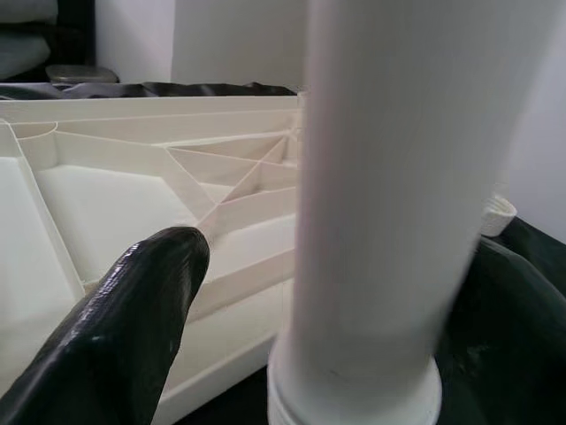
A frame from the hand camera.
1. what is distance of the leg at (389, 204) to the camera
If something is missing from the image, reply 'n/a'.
approximately 58 mm
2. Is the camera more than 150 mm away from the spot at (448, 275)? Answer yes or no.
no
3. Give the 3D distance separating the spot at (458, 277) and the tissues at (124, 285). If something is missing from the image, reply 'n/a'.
n/a
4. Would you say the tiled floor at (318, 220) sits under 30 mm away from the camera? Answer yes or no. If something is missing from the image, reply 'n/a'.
n/a
